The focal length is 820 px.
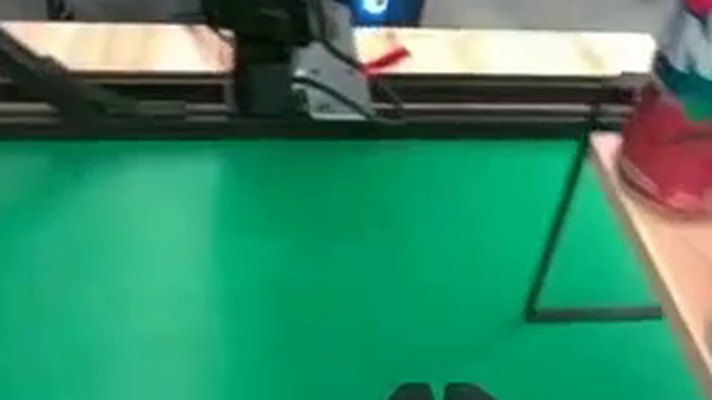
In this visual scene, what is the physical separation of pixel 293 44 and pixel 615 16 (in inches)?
83.73

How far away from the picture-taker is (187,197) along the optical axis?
1.986ft

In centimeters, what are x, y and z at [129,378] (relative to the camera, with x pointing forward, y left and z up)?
(47.6, 13.3, -10.6)

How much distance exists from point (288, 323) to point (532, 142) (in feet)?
0.943

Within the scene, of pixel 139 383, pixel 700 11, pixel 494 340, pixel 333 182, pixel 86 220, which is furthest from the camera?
pixel 333 182

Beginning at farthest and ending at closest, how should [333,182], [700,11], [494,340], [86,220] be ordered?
[333,182]
[86,220]
[494,340]
[700,11]

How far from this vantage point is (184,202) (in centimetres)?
60.0

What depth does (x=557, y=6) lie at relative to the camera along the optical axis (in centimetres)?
255.2

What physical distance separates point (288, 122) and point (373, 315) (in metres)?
0.206

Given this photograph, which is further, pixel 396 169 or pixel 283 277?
pixel 396 169

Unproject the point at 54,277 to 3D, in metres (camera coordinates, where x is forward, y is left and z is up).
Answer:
(0.533, 0.196, -0.051)

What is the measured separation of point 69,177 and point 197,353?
0.199 meters

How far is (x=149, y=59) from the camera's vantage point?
743 mm

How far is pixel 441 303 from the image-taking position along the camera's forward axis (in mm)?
541

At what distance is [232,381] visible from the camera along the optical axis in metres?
0.480

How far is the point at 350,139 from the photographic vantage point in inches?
26.58

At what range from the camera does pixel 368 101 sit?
67.5cm

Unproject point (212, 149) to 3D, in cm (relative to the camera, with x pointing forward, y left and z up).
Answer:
(65.4, 11.2, 3.8)

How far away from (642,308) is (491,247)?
0.368ft

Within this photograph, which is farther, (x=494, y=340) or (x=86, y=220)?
(x=86, y=220)

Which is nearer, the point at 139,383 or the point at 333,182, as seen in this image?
the point at 139,383

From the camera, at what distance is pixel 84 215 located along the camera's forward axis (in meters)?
0.583

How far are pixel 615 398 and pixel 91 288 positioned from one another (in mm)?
339
